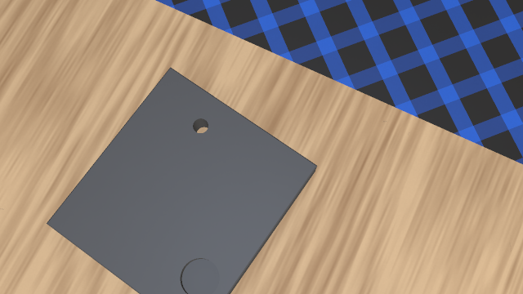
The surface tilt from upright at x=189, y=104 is 90 deg.
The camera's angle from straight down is 15 deg.
